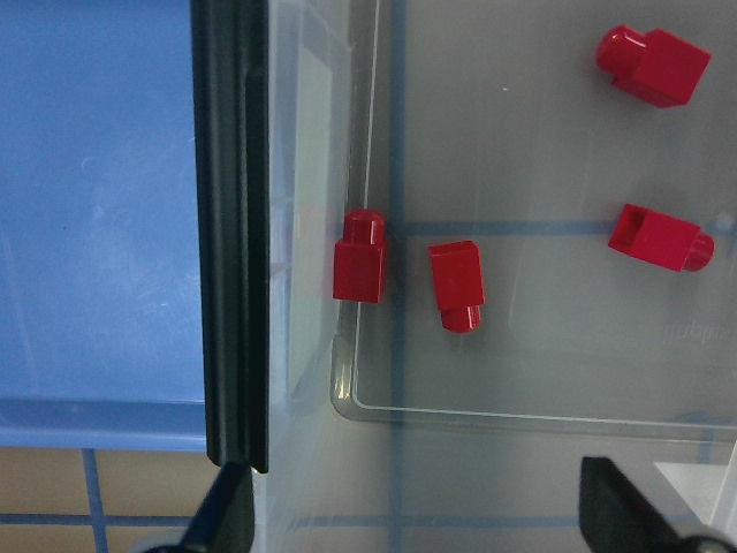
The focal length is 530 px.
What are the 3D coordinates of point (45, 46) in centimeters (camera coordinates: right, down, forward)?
(-20.9, -14.9, 34.0)

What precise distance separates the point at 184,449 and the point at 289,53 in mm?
296

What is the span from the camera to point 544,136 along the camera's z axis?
350 millimetres

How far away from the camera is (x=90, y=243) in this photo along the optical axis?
1.213 ft

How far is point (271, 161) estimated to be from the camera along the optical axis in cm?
17.6

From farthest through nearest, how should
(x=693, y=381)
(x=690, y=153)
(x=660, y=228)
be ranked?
1. (x=693, y=381)
2. (x=690, y=153)
3. (x=660, y=228)

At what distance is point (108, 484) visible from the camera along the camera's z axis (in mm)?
418

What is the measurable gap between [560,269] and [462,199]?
8.4 cm

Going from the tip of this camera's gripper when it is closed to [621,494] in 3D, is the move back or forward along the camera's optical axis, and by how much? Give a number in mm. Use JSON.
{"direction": "back", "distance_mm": 38}

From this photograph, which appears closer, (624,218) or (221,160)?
(221,160)

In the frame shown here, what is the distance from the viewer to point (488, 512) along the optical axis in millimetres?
418

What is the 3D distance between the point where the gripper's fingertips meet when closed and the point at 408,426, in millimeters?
246

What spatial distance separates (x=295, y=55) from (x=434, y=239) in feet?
0.625

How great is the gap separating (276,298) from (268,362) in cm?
2.3

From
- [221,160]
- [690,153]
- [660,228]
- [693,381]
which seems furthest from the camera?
[693,381]

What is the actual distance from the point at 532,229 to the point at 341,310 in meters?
0.143

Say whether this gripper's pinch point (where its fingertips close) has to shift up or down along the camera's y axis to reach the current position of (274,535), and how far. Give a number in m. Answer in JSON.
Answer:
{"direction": "down", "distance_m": 0.060}

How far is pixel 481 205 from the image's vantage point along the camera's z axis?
0.362 meters

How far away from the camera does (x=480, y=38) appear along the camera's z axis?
337mm

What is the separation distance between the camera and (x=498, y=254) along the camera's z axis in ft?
1.212

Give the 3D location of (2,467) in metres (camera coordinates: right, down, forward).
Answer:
(-0.288, 0.147, 0.415)

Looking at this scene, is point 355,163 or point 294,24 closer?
point 294,24

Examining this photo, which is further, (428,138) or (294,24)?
(428,138)

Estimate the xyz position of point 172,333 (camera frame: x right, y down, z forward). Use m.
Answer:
(-0.144, 0.040, 0.386)

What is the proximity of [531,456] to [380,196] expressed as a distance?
0.746ft

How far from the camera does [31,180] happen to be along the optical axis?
0.360m

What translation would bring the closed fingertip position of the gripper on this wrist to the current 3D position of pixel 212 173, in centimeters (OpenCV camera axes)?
(-6.7, -9.3, 2.1)
